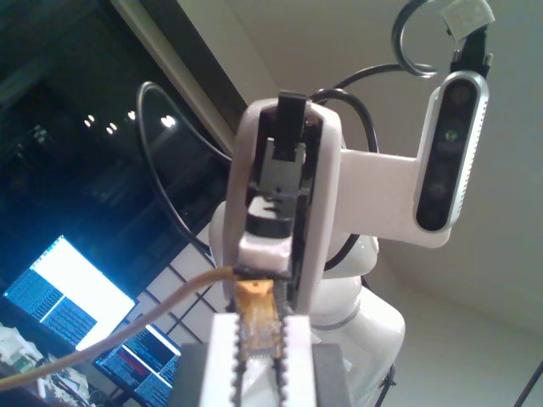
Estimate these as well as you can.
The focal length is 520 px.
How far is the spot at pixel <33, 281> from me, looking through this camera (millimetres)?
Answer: Approx. 2065 millimetres.
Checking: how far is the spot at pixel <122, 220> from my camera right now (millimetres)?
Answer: Approx. 2888 millimetres.
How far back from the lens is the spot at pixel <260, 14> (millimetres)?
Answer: Approx. 2277 millimetres.
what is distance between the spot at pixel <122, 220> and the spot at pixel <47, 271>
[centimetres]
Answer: Approx. 77.8 centimetres.
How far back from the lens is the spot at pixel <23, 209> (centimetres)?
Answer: Approx. 259.7 centimetres.
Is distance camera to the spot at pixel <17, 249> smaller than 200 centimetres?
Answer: No.
